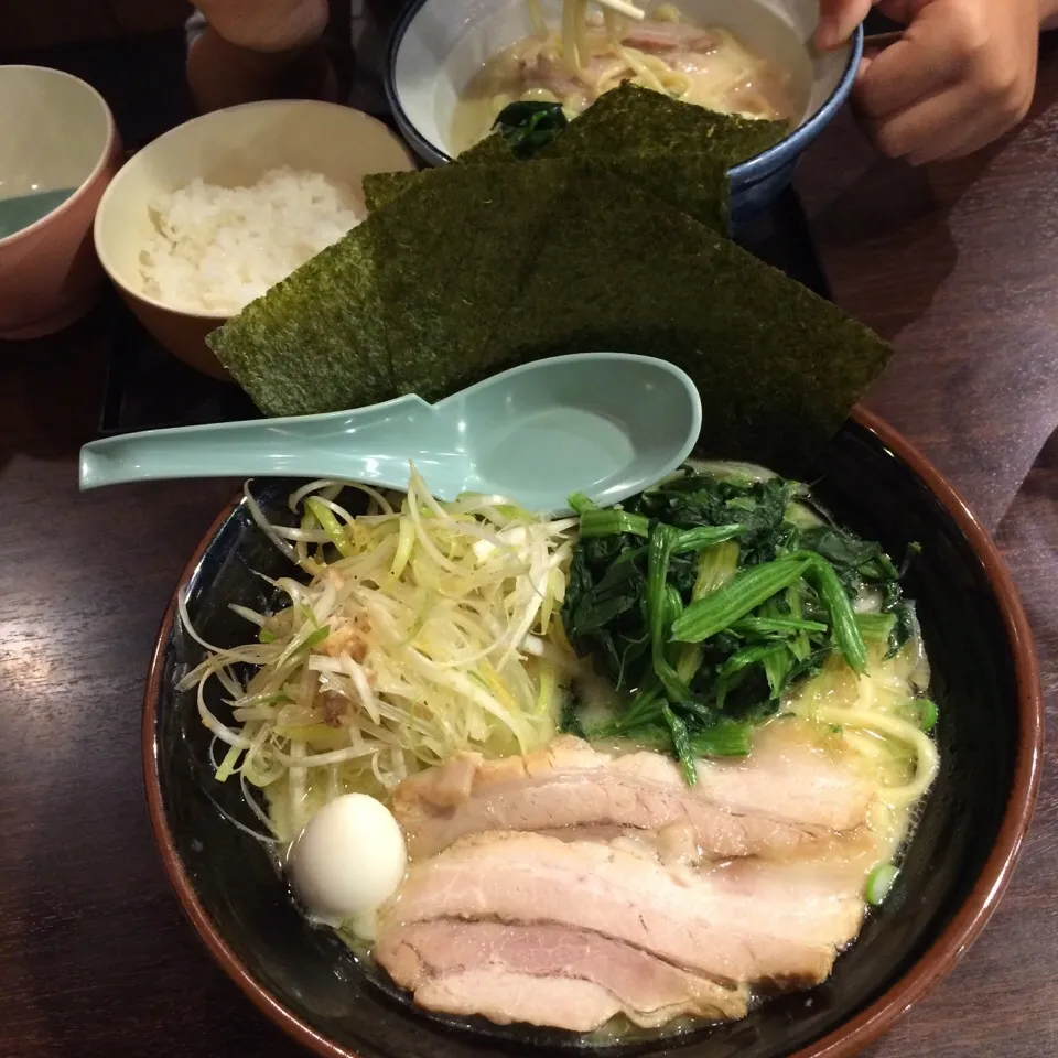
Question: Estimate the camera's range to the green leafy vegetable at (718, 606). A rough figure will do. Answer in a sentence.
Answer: That's 37 centimeters.

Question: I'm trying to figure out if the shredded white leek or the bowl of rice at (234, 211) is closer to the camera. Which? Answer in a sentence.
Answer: The nearer one is the shredded white leek.

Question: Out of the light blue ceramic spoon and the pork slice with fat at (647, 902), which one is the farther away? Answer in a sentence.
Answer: The light blue ceramic spoon is deeper.

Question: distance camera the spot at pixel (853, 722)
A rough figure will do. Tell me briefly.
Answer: Close to 37 centimeters.

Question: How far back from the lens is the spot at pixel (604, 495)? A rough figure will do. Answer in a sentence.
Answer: That's 40 centimeters.

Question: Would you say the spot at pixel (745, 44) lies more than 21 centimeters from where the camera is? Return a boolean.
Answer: True

